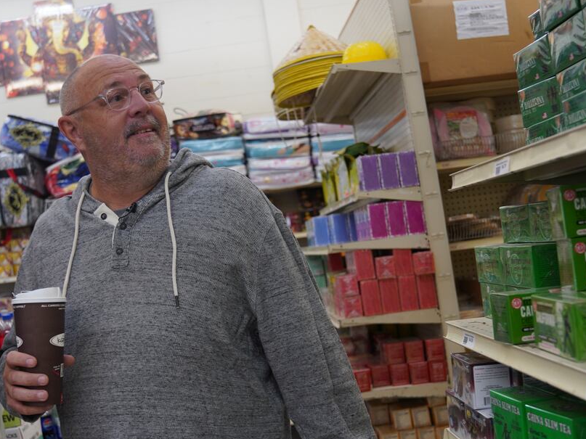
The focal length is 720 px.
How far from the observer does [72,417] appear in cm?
169

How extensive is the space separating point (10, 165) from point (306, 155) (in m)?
2.39

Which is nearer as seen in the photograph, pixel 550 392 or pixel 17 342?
pixel 17 342

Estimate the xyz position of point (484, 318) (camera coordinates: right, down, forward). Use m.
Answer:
(0.58, 0.31, 2.25)

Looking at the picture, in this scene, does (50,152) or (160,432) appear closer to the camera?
(160,432)

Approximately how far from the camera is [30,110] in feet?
21.5

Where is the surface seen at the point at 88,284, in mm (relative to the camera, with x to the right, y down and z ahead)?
(-501, 160, 1710)

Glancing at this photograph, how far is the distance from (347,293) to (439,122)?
91 centimetres

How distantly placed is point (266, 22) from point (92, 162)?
516 cm

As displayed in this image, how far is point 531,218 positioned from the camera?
5.87 feet

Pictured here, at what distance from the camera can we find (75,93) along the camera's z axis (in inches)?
74.2

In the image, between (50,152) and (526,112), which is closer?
(526,112)

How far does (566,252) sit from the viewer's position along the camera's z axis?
160 centimetres

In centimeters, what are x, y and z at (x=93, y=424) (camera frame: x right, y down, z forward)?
(-48, 49, 165)

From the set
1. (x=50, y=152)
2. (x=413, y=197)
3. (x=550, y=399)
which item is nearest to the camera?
(x=550, y=399)

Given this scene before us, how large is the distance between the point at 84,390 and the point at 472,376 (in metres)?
1.10

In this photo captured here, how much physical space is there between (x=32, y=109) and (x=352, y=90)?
378cm

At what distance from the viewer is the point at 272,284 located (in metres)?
1.74

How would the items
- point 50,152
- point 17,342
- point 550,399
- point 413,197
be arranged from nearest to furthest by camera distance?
point 17,342
point 550,399
point 413,197
point 50,152

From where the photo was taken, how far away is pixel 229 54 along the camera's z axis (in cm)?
674

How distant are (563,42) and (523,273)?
53cm

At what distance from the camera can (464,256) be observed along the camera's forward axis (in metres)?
3.99

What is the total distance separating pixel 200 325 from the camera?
1.66m
